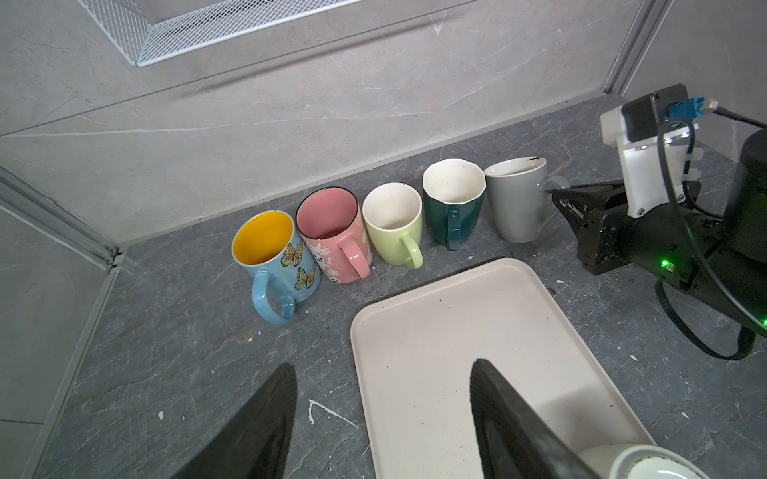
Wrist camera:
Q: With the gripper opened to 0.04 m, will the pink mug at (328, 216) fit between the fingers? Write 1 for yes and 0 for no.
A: 0
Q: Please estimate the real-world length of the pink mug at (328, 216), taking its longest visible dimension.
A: 0.135 m
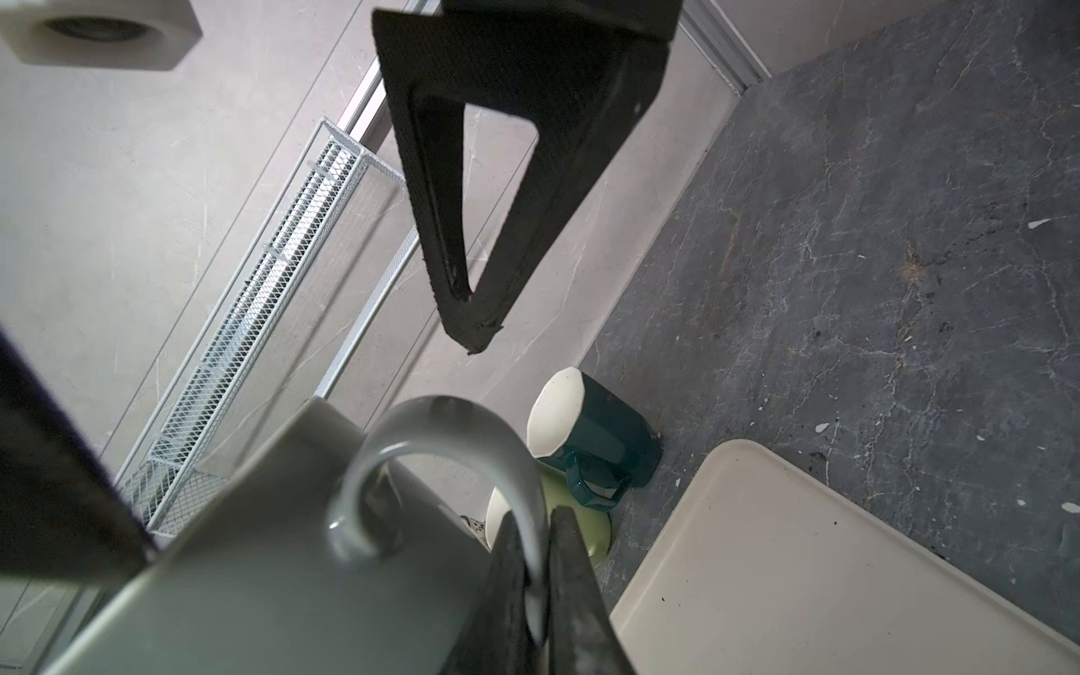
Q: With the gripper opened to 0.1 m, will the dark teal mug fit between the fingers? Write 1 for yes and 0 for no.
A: 1
